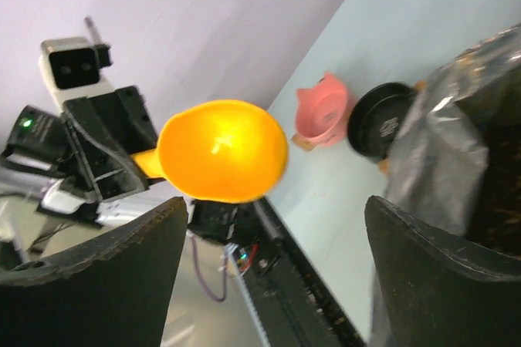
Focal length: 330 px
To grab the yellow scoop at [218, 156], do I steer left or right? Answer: Left, judging by the image.
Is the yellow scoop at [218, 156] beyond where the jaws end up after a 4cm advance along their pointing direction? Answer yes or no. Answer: yes
